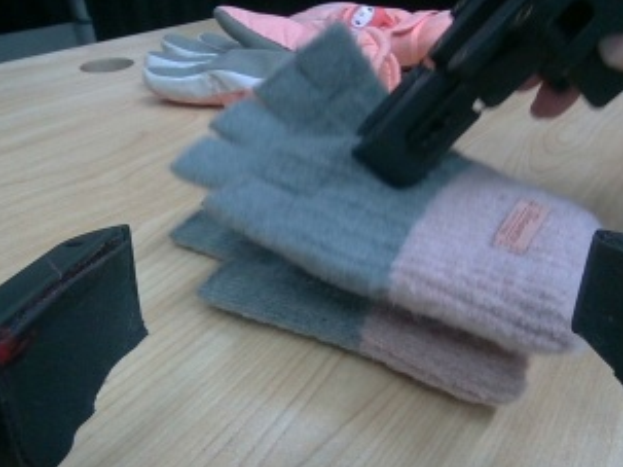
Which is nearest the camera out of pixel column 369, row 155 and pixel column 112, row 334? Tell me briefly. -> Pixel column 112, row 334.
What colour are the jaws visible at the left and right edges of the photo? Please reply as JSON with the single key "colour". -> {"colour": "black"}
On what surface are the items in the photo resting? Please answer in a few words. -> A light wooden tabletop
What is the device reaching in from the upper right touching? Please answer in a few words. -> A knitted glove
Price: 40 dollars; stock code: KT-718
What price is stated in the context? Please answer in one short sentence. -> The stated price is 40 dollars.
